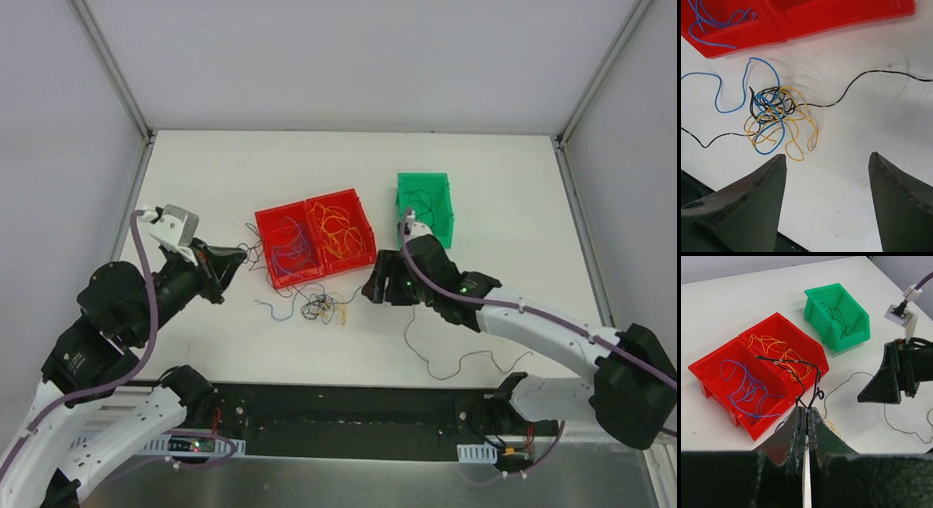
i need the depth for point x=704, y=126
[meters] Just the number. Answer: 0.372
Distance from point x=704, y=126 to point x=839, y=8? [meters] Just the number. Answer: 0.277
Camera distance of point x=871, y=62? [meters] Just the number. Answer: 0.218
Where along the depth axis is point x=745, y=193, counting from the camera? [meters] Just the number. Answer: 0.086
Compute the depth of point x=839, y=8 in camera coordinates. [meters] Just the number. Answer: 0.185
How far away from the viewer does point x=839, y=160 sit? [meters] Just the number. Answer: 0.251
